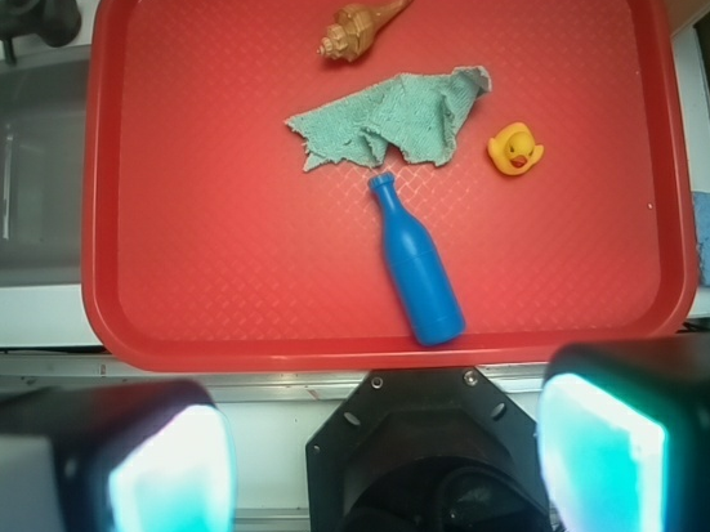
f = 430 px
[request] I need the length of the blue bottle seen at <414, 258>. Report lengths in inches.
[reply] around 4.3 inches
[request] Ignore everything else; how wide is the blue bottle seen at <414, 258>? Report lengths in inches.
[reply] around 1.2 inches
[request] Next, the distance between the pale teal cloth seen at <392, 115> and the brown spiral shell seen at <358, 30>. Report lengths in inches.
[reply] around 2.2 inches
